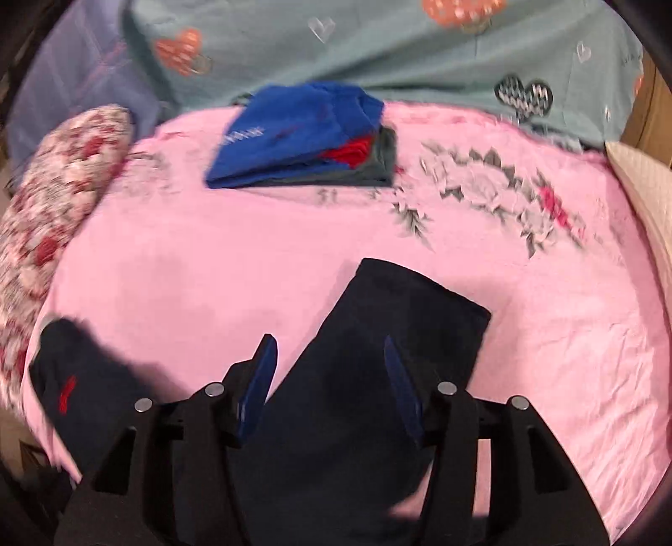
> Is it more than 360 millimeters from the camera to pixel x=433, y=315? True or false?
False
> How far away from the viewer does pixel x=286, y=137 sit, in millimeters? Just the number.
275
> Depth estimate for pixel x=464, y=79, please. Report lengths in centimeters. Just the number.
33.7
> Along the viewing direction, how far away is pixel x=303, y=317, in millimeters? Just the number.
224
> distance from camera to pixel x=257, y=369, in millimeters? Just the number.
89
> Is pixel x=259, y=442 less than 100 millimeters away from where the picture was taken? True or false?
False
